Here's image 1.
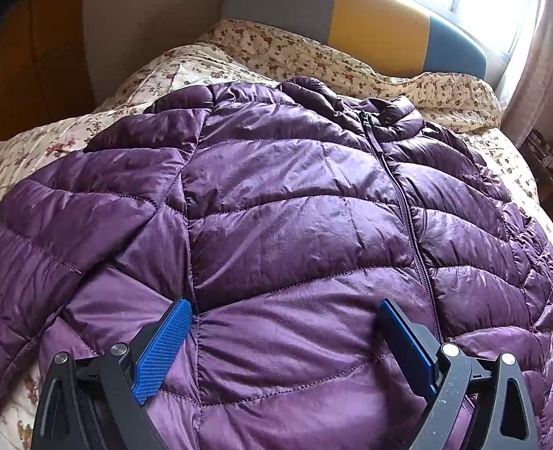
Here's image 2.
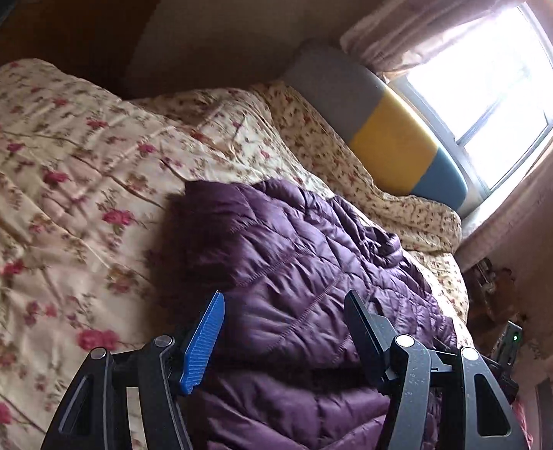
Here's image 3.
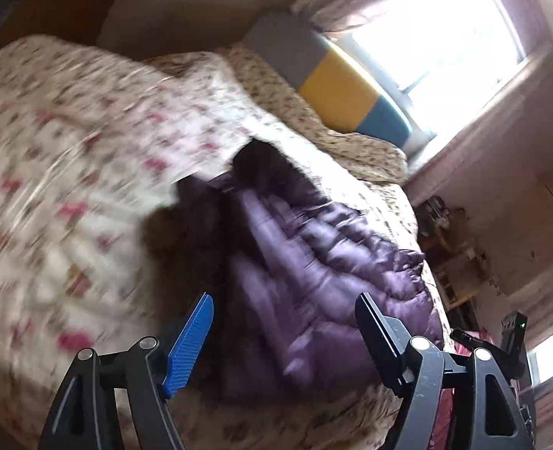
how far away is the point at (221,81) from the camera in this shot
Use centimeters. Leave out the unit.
64
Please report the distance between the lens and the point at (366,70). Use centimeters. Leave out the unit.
117
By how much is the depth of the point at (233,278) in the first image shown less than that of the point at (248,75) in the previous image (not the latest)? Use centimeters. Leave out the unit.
95
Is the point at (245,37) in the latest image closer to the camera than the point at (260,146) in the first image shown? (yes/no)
No
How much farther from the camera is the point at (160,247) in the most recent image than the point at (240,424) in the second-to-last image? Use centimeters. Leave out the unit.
11
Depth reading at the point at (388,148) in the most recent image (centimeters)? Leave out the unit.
123
